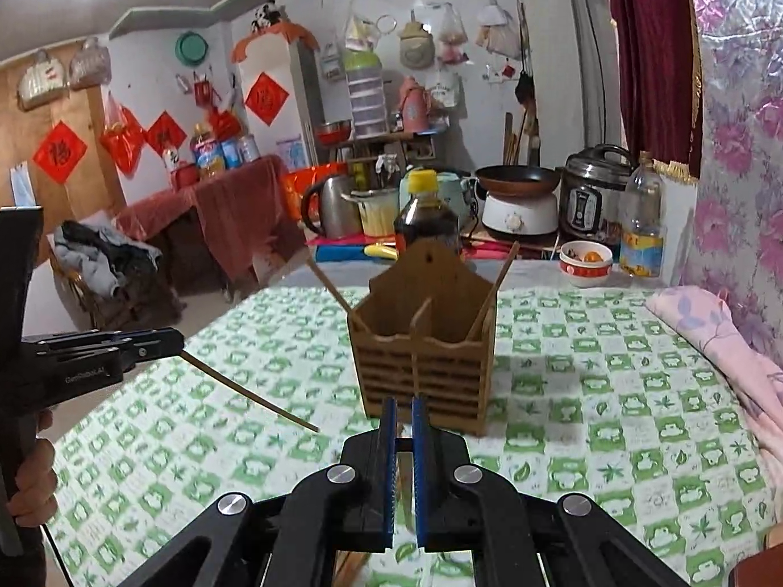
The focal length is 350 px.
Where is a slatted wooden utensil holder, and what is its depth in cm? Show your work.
Location: (422, 329)
Endpoints: (348, 317), (494, 341)
Span in the image = sqrt((494 - 348)**2 + (341 - 317)**2) = 148 px
Physical span ~ 14.7 cm
Depth = focal length * physical span / span in the image = 350 * 14.7 / 148 = 34.8 cm
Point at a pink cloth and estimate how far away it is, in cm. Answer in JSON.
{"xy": [700, 316], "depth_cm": 41.6}
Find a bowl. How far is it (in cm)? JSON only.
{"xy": [583, 272], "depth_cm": 64.1}
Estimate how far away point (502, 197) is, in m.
0.893
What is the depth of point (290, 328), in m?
0.632
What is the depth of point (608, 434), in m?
0.327
